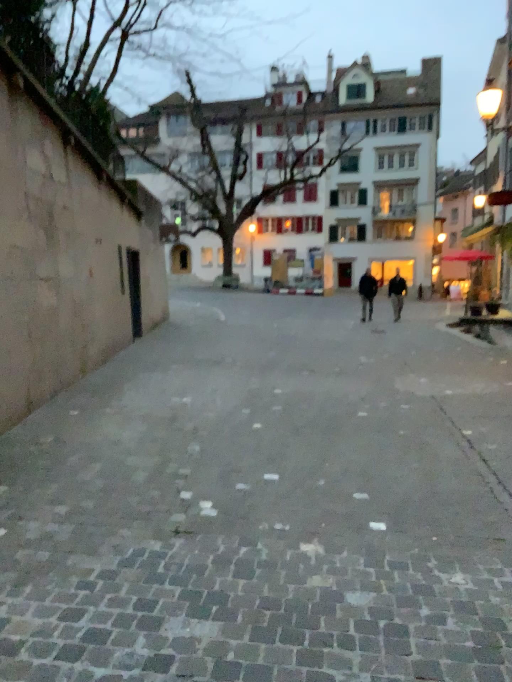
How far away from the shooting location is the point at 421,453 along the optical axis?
435 centimetres

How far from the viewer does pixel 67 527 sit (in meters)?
2.96

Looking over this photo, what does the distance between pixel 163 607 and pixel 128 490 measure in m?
1.23

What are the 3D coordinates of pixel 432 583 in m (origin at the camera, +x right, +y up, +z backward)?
(0.79, -1.11, -2.53)

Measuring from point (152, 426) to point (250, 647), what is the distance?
113 inches

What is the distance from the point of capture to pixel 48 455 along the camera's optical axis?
13.3ft

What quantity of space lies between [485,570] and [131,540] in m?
1.70

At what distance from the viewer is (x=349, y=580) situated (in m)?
2.53

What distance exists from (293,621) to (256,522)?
0.88 m

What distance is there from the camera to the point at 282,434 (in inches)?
186

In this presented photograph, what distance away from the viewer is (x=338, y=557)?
9.00ft

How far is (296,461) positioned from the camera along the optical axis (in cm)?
411

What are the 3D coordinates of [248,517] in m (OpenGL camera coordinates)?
(-0.04, -1.02, -3.16)

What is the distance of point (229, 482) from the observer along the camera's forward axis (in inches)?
144

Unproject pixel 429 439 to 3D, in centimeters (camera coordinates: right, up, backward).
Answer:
(143, -87, -467)

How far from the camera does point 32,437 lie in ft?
14.6

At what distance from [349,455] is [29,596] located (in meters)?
2.52
